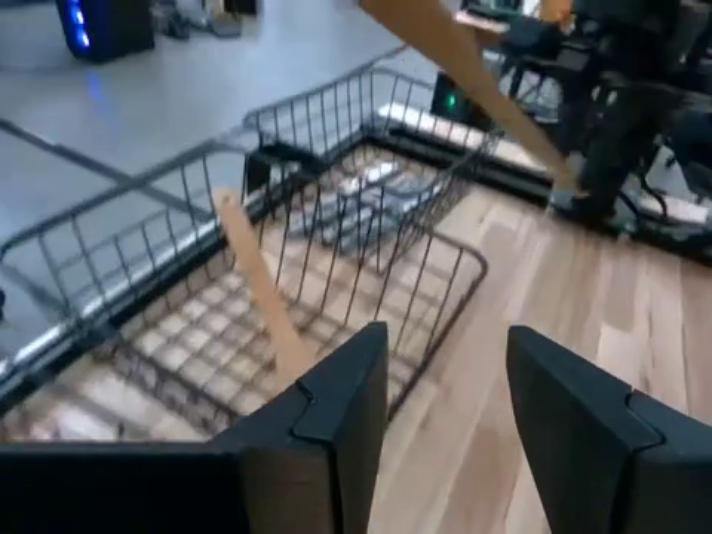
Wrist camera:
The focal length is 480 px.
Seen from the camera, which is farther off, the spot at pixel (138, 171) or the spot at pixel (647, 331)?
the spot at pixel (138, 171)
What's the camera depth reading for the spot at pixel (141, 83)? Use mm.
2941 mm
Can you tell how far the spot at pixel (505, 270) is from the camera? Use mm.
571 mm
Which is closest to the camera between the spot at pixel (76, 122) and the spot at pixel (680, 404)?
the spot at pixel (680, 404)
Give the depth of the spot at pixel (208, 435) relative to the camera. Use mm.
383 mm
